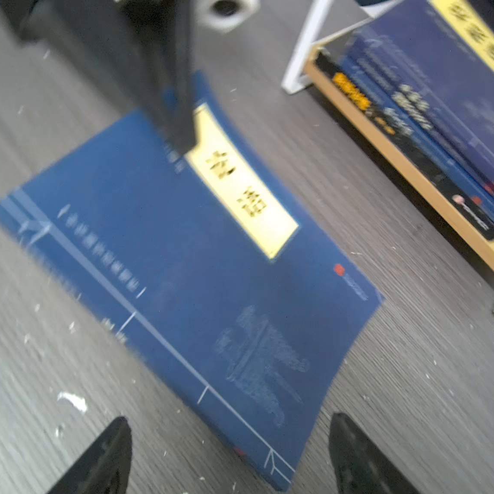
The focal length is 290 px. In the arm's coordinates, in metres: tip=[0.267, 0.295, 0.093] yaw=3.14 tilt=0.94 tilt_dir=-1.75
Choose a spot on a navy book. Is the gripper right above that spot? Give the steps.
Navy book: at (185, 245)
Spot straight below the gripper: (203, 423)
Error right in the picture ≈ -0.016 m
Error up in the picture ≈ 0.078 m
Picture right, in the arm's axes = (cos(yaw), sin(yaw)) = (cos(3.14), sin(3.14)) = (-1.000, 0.002)
Picture up, in the arm's axes = (-sin(yaw), cos(yaw)) = (-0.002, -1.000)
Move = error right * picture right + error up * picture up = -0.016 * (-1.000, 0.002) + 0.078 * (-0.002, -1.000) = (0.016, -0.078) m
Target = tip + move = (0.267, 0.295) + (0.016, -0.078) = (0.283, 0.217) m
Distance to move = sqrt(0.016^2 + (-0.078)^2) = 0.080 m
Lined up (within 0.02 m)? 0.080 >= 0.02, so no
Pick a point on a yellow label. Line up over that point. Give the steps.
Yellow label: at (222, 169)
Spot straight below the gripper: (203, 423)
Error right in the picture ≈ 0.003 m
Error up in the picture ≈ 0.127 m
Picture right, in the arm's axes = (cos(yaw), sin(yaw)) = (cos(3.14), sin(3.14)) = (-1.000, 0.002)
Picture up, in the arm's axes = (-sin(yaw), cos(yaw)) = (-0.002, -1.000)
Move = error right * picture right + error up * picture up = 0.003 * (-1.000, 0.002) + 0.127 * (-0.002, -1.000) = (-0.003, -0.127) m
Target = tip + move = (0.267, 0.295) + (-0.003, -0.127) = (0.264, 0.168) m
Distance to move = sqrt((-0.003)^2 + (-0.127)^2) = 0.127 m
Lined up already (within 0.02 m)? 0.127 >= 0.02, so no
